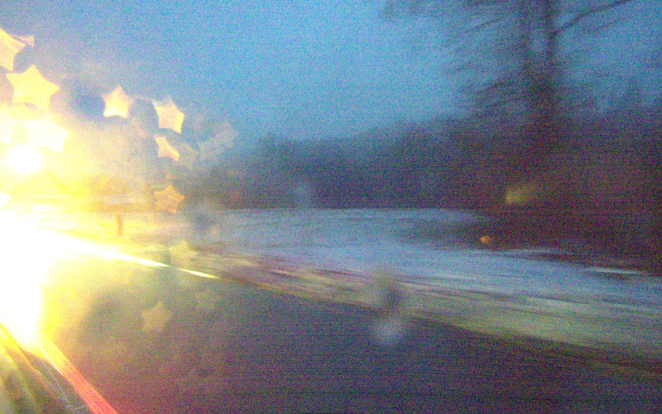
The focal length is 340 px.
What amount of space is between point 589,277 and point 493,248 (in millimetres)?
4790

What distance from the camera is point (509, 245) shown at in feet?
36.0

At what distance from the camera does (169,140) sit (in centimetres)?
294

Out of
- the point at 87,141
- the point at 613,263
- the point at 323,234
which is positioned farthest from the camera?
the point at 323,234

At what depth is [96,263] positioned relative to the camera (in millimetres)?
10167

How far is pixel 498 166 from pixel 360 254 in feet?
21.0

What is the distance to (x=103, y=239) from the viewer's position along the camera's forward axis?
16.4 metres

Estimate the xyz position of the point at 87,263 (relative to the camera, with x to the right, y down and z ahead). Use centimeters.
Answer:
(-730, 171, 1053)

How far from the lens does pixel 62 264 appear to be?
34.3 feet

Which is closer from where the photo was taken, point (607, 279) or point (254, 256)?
point (607, 279)

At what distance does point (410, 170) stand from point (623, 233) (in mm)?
15945

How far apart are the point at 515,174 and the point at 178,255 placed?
1109cm

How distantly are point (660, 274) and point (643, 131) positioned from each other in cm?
491

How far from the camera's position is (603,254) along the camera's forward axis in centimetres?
843

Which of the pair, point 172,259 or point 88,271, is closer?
point 88,271

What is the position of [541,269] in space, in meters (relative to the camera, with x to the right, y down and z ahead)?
(4.17, 1.20, 6.66)

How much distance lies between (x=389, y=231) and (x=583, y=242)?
11127 mm

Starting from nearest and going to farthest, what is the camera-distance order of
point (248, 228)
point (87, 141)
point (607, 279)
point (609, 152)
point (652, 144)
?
point (87, 141) → point (607, 279) → point (652, 144) → point (609, 152) → point (248, 228)

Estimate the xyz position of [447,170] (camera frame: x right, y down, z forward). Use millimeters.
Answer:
(4759, -1336, 13442)

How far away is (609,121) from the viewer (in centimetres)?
1154

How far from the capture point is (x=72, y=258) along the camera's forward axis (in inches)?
444

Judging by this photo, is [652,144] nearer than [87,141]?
No

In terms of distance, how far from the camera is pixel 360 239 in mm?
16631
